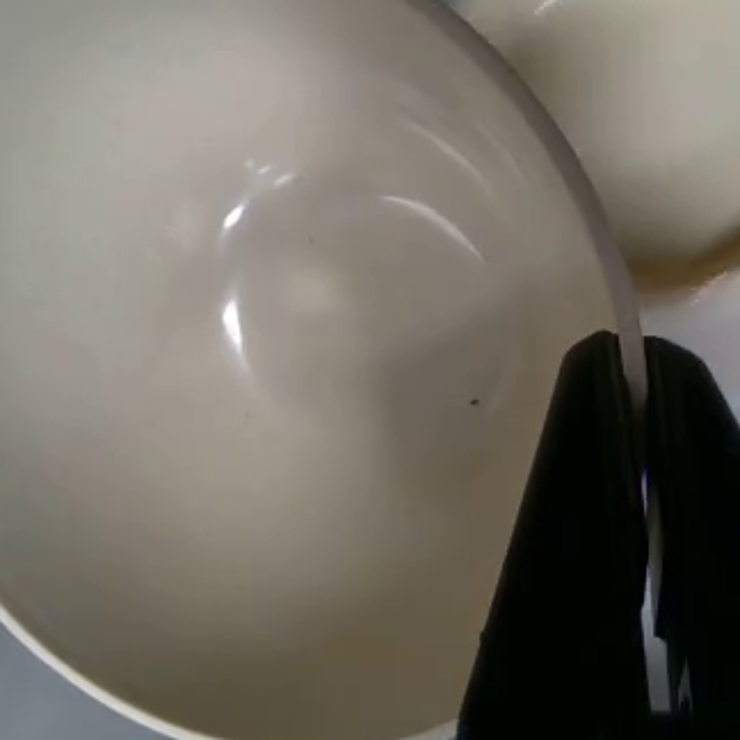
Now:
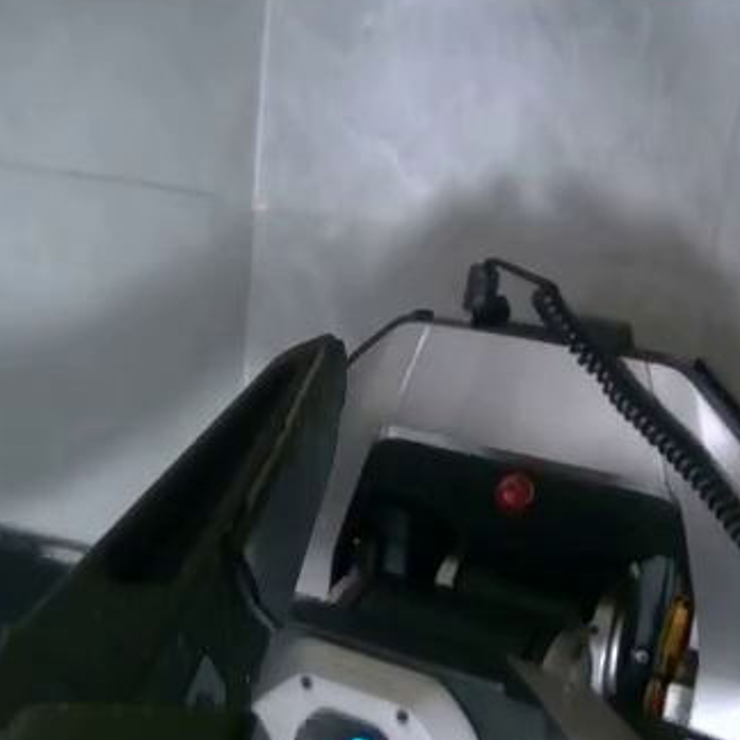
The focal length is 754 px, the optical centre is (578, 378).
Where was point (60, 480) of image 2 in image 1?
out of view
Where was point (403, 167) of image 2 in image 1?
hidden
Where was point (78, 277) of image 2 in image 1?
out of view
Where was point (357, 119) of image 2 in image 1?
hidden
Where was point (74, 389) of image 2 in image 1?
out of view
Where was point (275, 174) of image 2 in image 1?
hidden
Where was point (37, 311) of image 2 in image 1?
out of view
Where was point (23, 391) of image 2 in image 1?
out of view
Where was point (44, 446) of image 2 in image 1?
out of view
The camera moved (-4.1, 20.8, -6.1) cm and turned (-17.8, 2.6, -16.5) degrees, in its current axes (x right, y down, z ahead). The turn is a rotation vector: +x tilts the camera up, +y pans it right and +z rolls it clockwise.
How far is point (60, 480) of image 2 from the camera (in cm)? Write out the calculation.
Same point in image 1: out of view, so can't triangulate
Estimated depth ≈ 74.9 cm
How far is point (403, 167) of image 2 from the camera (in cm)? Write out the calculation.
Same point in image 1: hidden, so can't triangulate
Estimated depth ≈ 83.0 cm
